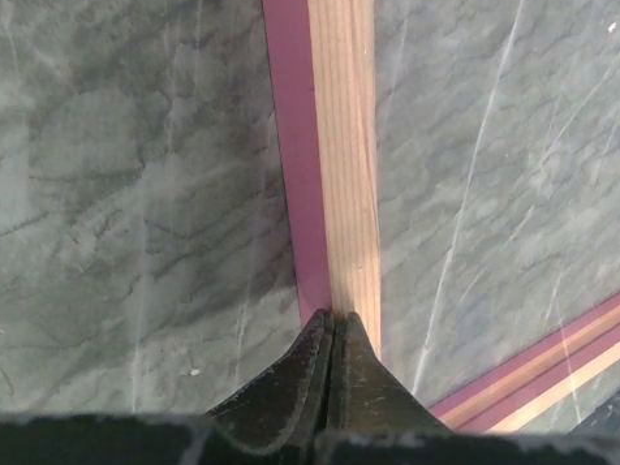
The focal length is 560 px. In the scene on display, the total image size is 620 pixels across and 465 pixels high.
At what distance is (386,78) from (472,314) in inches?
4.29

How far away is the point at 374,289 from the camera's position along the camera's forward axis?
0.148m

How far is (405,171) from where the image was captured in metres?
0.164

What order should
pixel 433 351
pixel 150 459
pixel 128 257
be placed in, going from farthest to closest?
pixel 433 351
pixel 128 257
pixel 150 459

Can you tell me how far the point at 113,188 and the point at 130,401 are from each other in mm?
60

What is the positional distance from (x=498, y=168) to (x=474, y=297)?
5.4 centimetres

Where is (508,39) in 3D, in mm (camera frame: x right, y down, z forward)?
(59, -56, 162)

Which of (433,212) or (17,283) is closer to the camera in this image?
(17,283)

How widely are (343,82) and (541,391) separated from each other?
21.1 cm

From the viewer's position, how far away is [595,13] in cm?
17.6

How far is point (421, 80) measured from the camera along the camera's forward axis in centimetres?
15.2

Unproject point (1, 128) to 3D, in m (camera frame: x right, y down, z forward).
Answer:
(-0.056, -0.019, 0.108)

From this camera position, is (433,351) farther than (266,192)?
Yes

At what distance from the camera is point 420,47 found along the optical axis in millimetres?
147

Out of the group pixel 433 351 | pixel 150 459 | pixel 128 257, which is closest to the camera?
pixel 150 459

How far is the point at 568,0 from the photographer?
0.167 metres

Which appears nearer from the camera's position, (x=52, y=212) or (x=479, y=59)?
(x=52, y=212)

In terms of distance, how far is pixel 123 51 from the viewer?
113 mm

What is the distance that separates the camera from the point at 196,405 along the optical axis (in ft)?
0.534

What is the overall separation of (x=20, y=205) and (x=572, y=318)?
242 mm

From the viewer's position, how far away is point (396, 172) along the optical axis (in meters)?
0.163

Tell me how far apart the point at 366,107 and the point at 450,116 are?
0.049m

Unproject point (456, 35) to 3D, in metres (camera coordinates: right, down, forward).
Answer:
(0.040, -0.053, 0.152)
